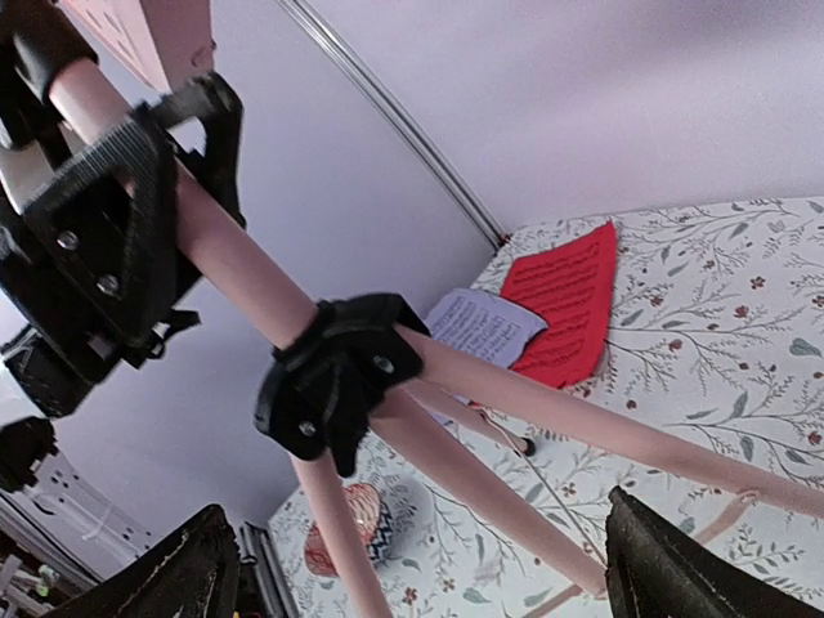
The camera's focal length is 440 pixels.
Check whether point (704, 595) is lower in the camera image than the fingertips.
Yes.
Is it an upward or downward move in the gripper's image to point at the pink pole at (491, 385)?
Up.
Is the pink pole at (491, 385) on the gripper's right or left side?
Right.
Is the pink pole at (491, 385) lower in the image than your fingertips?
No.
